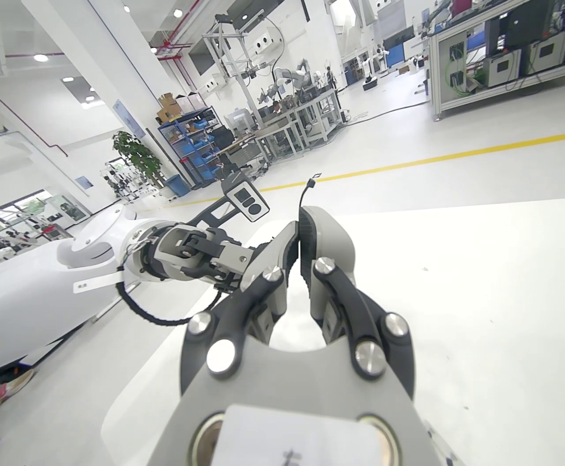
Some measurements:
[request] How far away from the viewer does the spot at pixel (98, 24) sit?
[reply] About 295.7 cm.
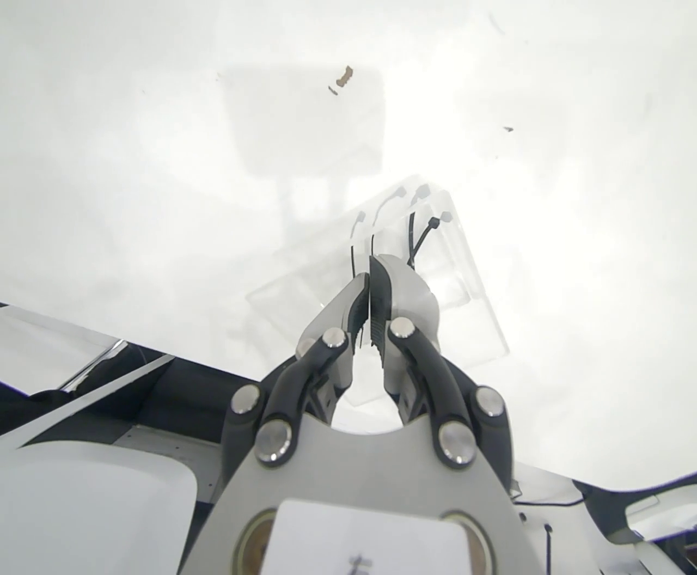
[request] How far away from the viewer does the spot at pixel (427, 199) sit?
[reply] About 12.2 cm.
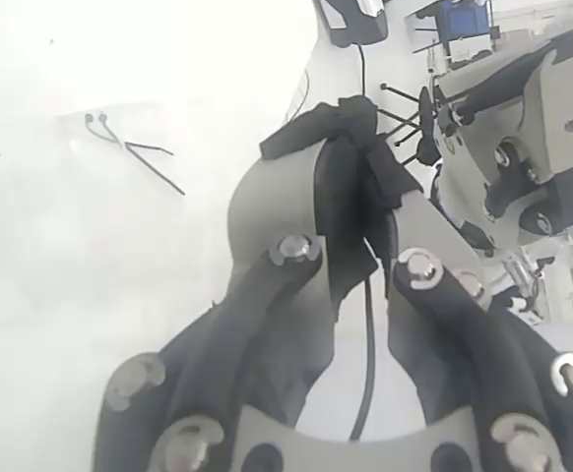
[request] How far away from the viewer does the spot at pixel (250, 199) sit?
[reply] About 12.0 cm.
